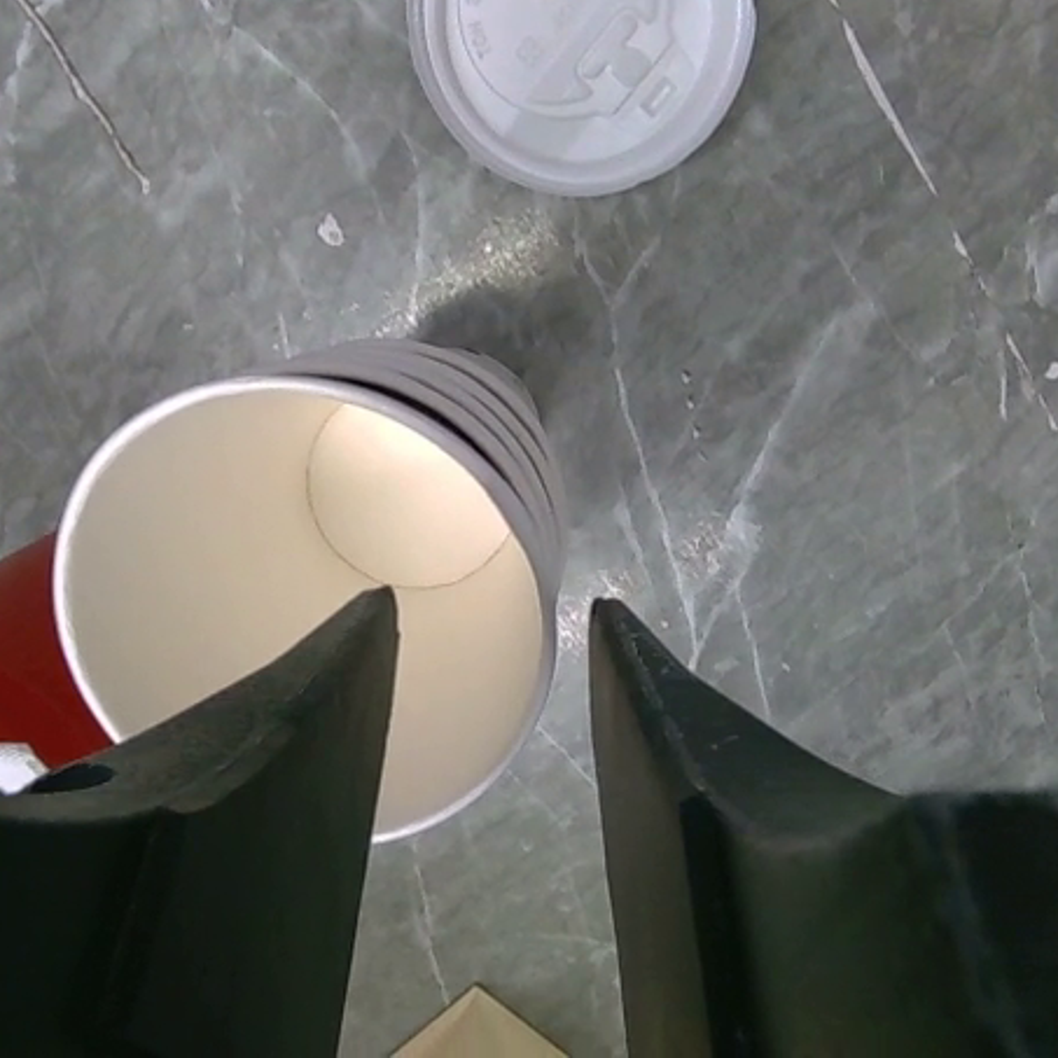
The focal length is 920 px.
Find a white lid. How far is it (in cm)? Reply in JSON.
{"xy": [580, 59], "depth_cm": 25.7}
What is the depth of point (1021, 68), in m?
0.292
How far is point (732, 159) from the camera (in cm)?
30.6
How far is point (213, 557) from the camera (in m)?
0.203
